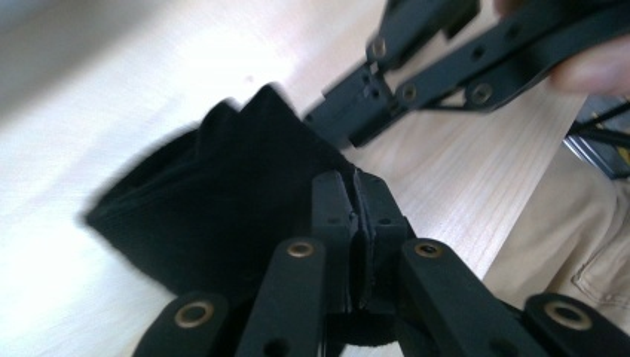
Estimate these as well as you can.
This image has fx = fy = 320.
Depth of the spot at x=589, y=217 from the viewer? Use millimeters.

Depth: 272 millimeters.

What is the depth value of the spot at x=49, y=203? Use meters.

The depth is 0.113 meters.

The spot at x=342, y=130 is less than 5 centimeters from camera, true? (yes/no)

no

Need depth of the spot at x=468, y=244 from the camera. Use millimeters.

About 165 millimeters from the camera.

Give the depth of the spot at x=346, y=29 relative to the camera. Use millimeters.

I'd estimate 166 millimeters.

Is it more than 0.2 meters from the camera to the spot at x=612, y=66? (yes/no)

no

